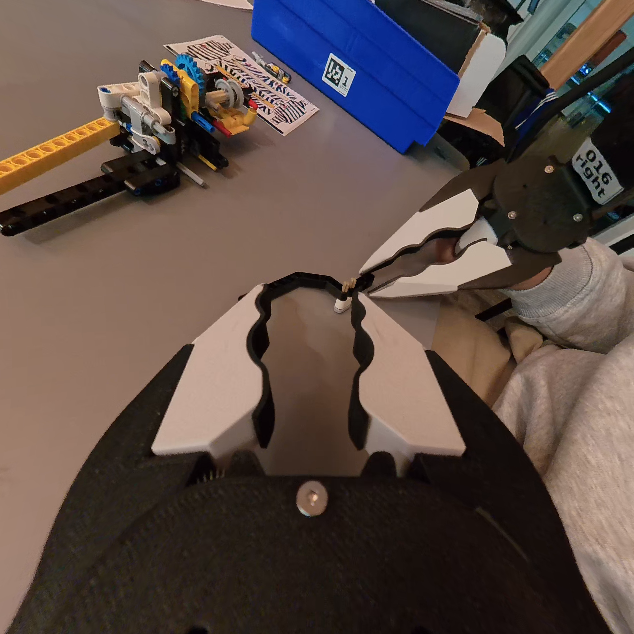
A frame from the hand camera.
Query: Give the 3D distance separating the point at column 313, row 144 and the point at column 229, row 254.
1) 10.2 centimetres
2) 20.3 centimetres
Result: 2
Query: Which sits closer to the camera, the point at column 538, row 276 or the point at column 229, row 254, in this frame?
1) the point at column 538, row 276
2) the point at column 229, row 254
Result: 2
Query: What distance is the point at column 312, row 301 from the camera at?
1) 20.3 centimetres
2) 12.3 centimetres
3) 7.5 centimetres
4) 4.6 centimetres
Result: 1
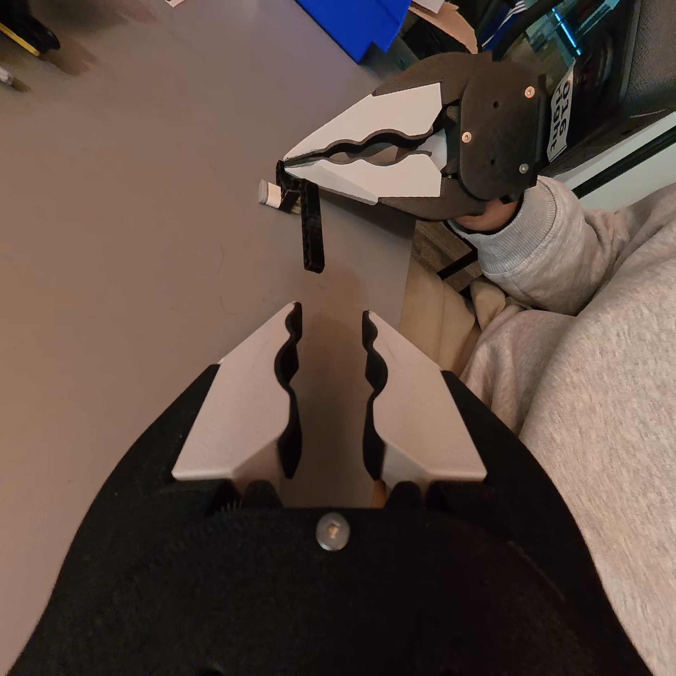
Query: Give the 3D distance separating the point at column 494, row 250 and the point at column 454, row 443.
1) 54.3 centimetres
2) 28.8 centimetres
Result: 2
Query: Which sits closer to the camera, the point at column 455, row 77 or the point at column 454, row 443, in this frame?
1) the point at column 454, row 443
2) the point at column 455, row 77
Result: 1
Query: What distance is the point at column 494, row 250 from the camera at?
1) 207.5 centimetres
2) 56.7 centimetres
3) 108.4 centimetres
4) 29.6 centimetres
Result: 4
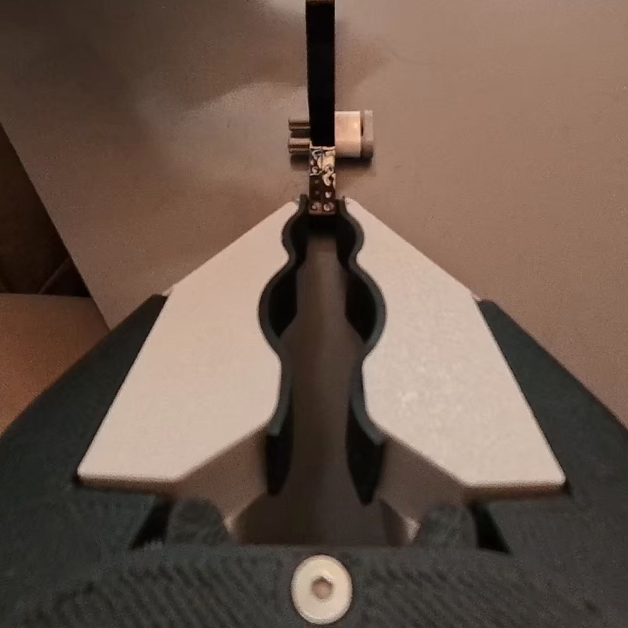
Query: Give the 3D distance separating the point at column 239, row 211 and the point at column 350, row 139.
1) 4.2 centimetres
2) 1.9 centimetres
Result: 1
Query: Which sits closer to the camera, the point at column 350, row 139 or the point at column 357, row 444, in this frame?
1) the point at column 350, row 139
2) the point at column 357, row 444
Result: 2
Query: What distance is the point at column 39, row 145 from the camera at?
1) 4.9 centimetres
2) 8.9 centimetres
3) 16.1 centimetres
4) 2.7 centimetres
Result: 3
